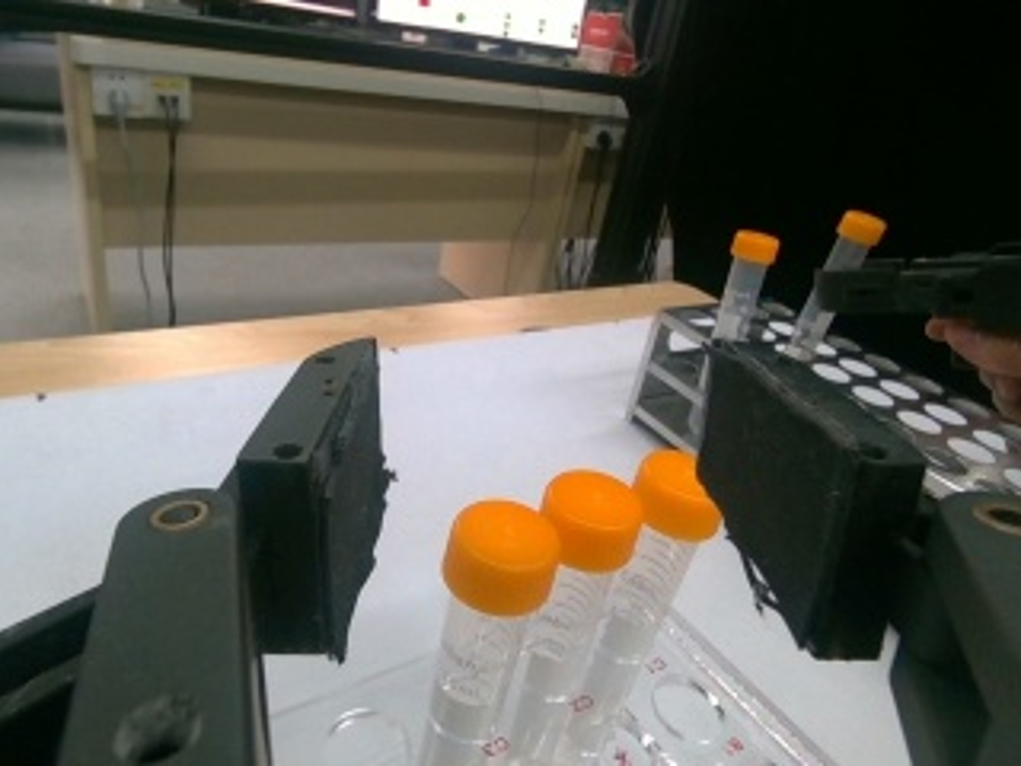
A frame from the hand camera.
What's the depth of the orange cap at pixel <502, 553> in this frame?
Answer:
12.3 centimetres
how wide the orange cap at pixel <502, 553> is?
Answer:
2.0 centimetres
